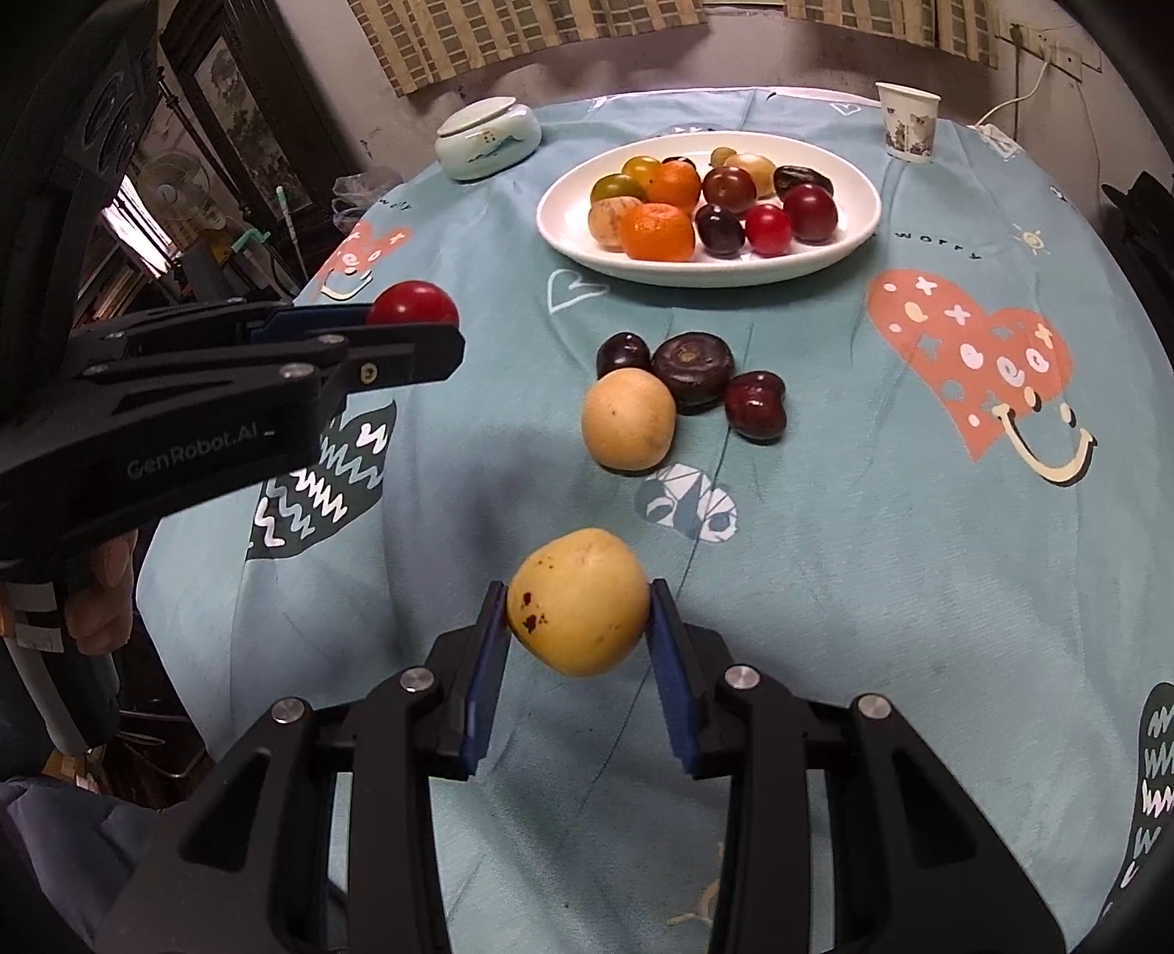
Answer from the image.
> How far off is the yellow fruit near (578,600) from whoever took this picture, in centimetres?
Maybe 10 cm.
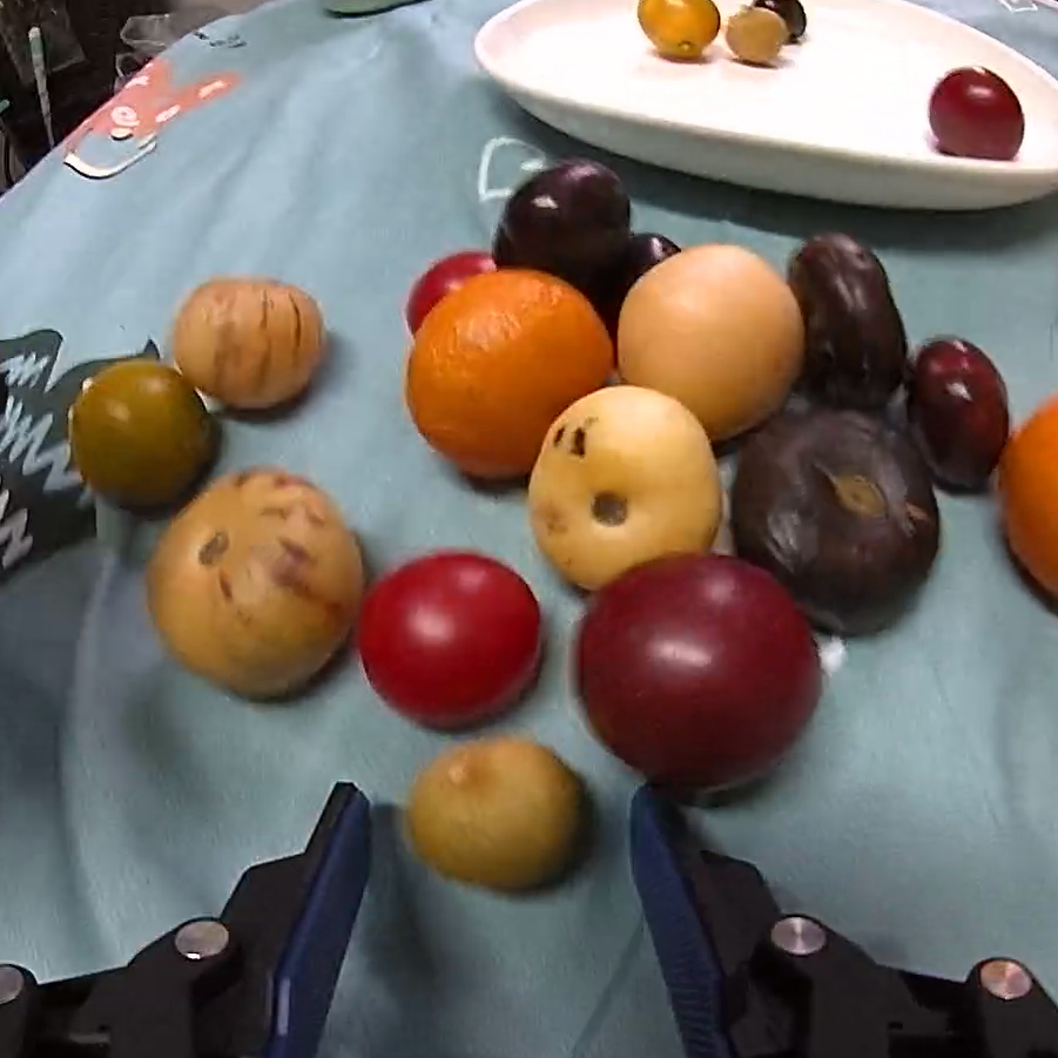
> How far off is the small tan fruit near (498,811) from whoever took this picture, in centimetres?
Maybe 11 cm.
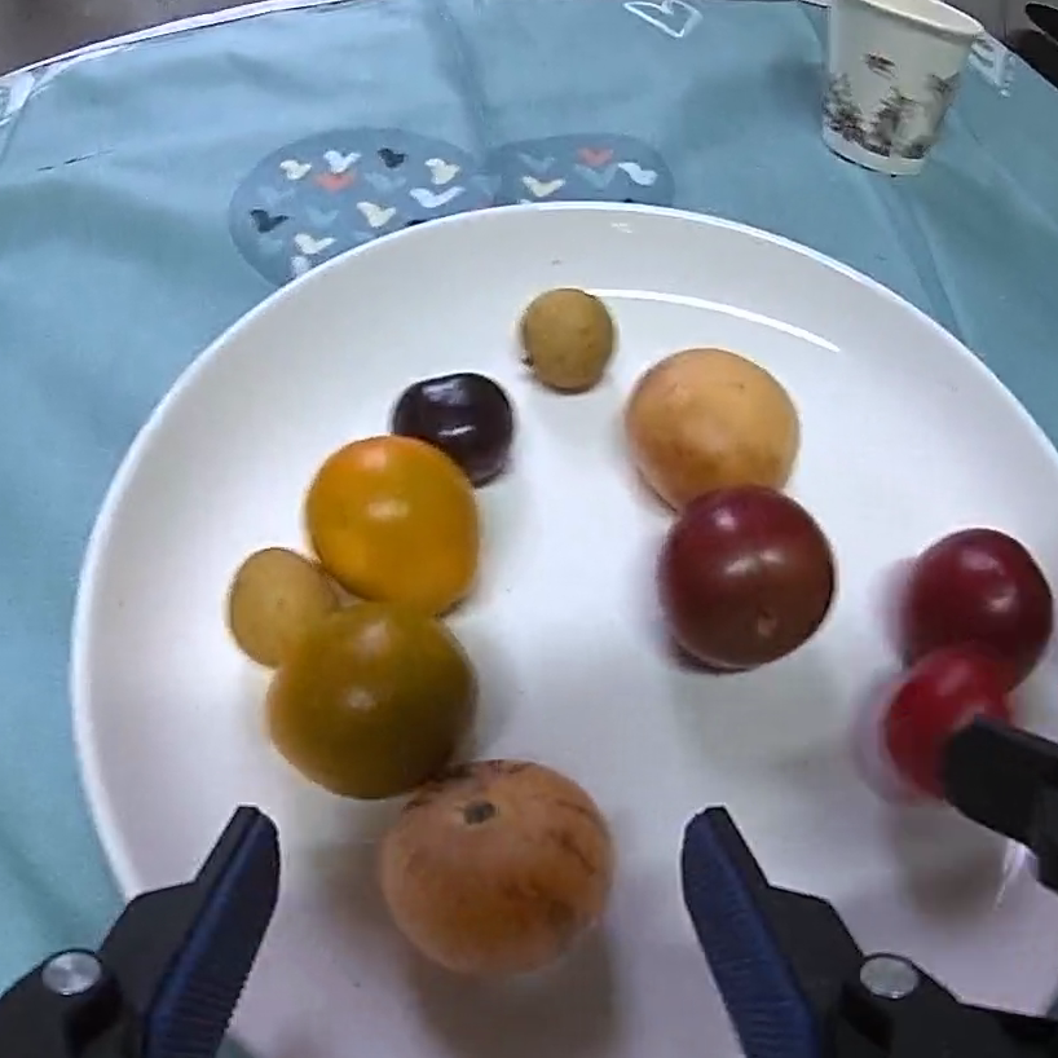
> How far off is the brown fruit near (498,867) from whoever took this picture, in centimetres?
Maybe 12 cm.
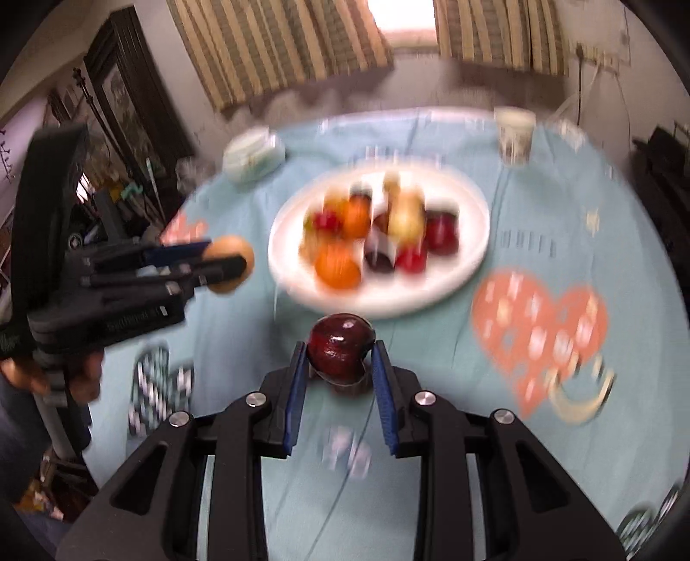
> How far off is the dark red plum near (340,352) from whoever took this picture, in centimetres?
Maybe 11 cm.
